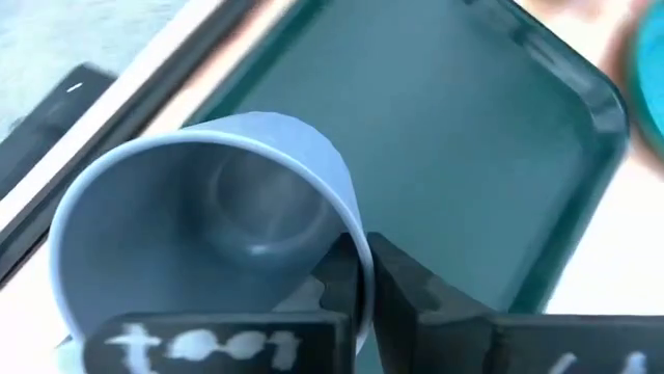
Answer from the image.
the surface at (407, 183) distance from the cup at pixel (206, 197) (centimetres) = 20
the tray at pixel (457, 125) camera depth (centimetres) = 33
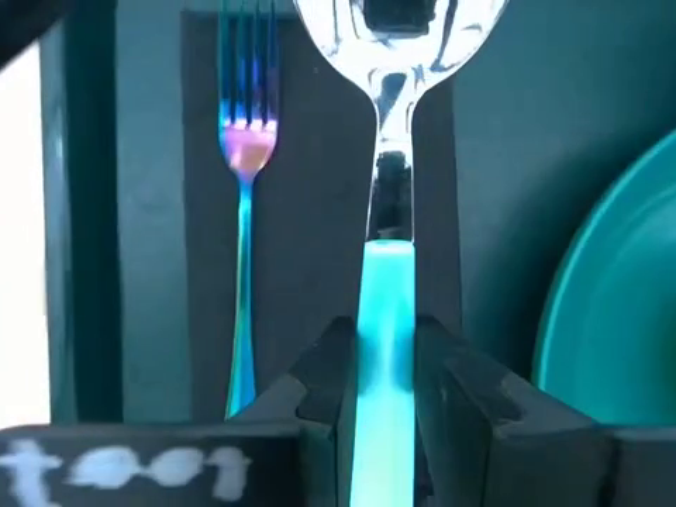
the spoon at pixel (386, 211) distance from the fork at pixel (245, 211) (centimetres) = 12
the surface at (430, 138) camera depth (centimetres) = 21
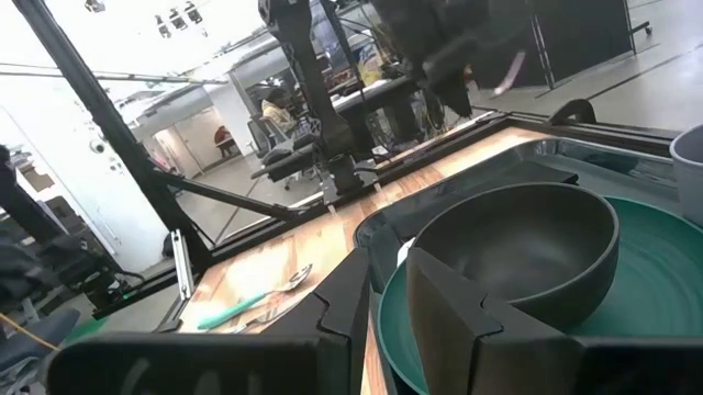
the plate at pixel (648, 318) distance from the bowl at pixel (516, 247) (centimetres) = 11
the plate at pixel (648, 318) camera depth (centimetres) = 24
